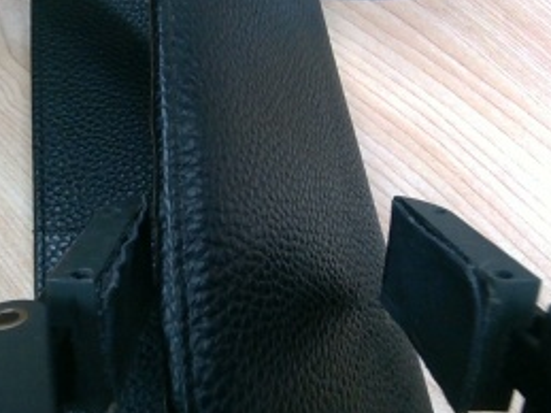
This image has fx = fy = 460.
What's nearer the camera in this picture, point <84, 1> or point <235, 216>?
=> point <235, 216>
point <237, 390> further from lens than point <388, 150>
(Y/N)
=> N
Which sits closer to the camera, point <518, 77> or point <505, 294>, in this frame?
=> point <505, 294>
